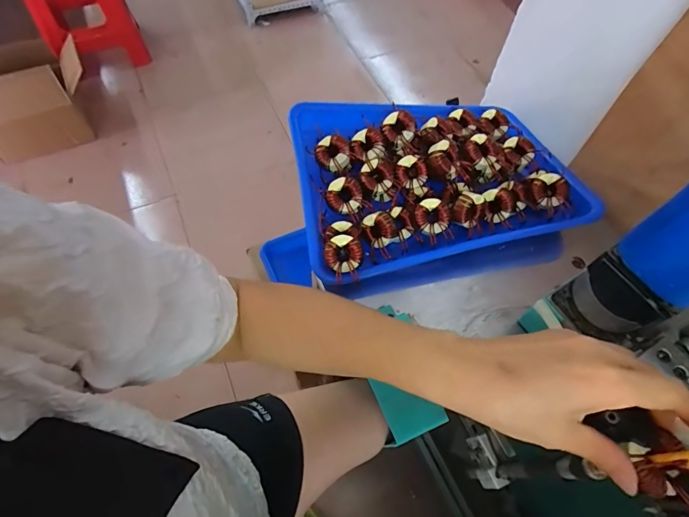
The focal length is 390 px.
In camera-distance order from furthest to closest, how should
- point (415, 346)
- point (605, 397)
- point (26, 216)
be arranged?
point (415, 346)
point (605, 397)
point (26, 216)

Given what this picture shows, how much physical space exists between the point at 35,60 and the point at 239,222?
100.8cm

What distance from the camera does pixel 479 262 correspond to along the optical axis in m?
0.47

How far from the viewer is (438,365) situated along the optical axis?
261 millimetres

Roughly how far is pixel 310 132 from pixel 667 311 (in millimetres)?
414

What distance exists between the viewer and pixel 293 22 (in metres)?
2.32

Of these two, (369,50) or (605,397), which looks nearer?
(605,397)

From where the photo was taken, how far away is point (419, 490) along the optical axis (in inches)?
42.37

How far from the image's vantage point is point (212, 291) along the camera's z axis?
0.963ft

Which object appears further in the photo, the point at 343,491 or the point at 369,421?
the point at 343,491

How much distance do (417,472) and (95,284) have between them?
1107mm

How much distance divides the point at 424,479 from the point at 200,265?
3.451 ft

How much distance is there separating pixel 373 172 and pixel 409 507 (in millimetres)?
993

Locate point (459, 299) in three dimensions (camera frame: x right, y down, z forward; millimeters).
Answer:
(125, 44, 430)

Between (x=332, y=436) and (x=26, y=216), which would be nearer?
(x=26, y=216)

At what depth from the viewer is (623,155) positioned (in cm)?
45.4

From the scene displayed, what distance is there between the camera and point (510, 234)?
428mm

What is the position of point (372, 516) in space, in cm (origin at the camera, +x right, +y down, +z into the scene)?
(7.4, 69.6, 106.3)

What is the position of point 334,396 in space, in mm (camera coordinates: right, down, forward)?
(-17, 220, 631)

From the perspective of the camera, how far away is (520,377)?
23.6 centimetres

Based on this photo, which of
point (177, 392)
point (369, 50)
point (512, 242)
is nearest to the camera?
point (512, 242)

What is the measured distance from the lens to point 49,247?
187 millimetres

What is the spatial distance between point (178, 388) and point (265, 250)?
31.9 cm
